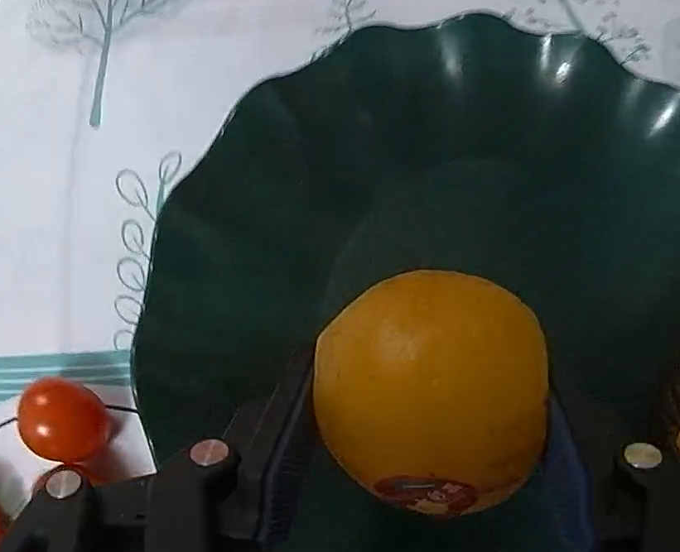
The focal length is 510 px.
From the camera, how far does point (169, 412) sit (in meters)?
0.13

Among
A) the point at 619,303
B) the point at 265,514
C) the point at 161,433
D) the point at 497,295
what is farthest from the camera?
the point at 619,303

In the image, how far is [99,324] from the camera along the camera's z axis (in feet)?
0.53

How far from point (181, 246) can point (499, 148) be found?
0.380 feet

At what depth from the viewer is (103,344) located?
158mm

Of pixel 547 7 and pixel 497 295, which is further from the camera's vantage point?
pixel 547 7

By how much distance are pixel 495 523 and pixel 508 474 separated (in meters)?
0.06

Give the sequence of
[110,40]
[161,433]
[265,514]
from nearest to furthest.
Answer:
1. [265,514]
2. [161,433]
3. [110,40]

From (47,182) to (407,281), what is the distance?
15.3 cm

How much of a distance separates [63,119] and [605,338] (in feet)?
0.74

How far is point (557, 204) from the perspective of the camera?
6.73 inches

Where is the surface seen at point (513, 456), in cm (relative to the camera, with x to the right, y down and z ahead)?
(3.2, 3.5, 8.9)

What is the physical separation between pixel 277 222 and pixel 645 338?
13.4 cm

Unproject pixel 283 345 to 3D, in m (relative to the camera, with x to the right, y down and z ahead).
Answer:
(-0.017, 0.021, 0.153)

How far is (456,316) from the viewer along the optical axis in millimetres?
91

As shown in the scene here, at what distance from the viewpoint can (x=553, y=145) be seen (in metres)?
0.18

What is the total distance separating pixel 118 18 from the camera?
19.8 centimetres

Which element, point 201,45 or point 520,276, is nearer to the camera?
point 520,276

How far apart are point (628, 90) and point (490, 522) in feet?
0.56

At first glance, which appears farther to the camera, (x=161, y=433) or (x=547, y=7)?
(x=547, y=7)

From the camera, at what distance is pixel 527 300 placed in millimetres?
160

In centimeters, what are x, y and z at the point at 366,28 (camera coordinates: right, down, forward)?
(0.7, -8.7, 16.5)

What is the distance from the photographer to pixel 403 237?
16.7 centimetres
